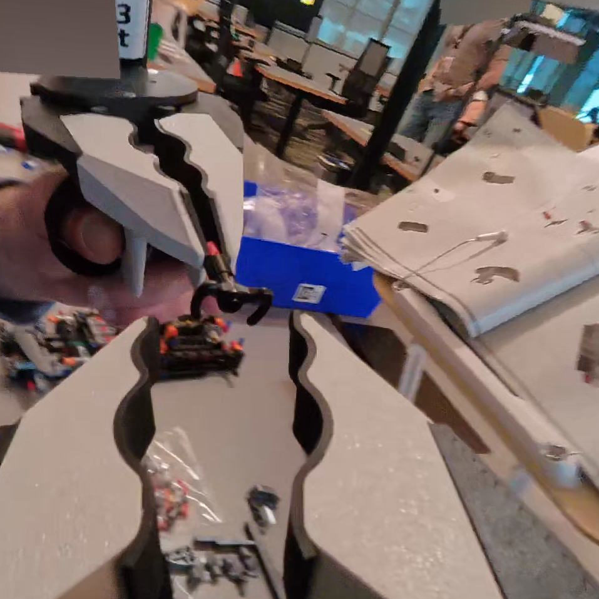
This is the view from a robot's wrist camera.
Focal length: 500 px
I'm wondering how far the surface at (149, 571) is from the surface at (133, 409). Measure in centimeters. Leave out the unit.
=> 3.3
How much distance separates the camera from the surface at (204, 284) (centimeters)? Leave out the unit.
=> 14.1
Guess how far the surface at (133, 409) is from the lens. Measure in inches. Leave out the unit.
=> 3.7
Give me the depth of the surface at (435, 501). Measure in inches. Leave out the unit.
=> 3.1
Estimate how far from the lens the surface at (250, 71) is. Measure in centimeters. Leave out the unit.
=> 493.6
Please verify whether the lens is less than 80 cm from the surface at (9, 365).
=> yes
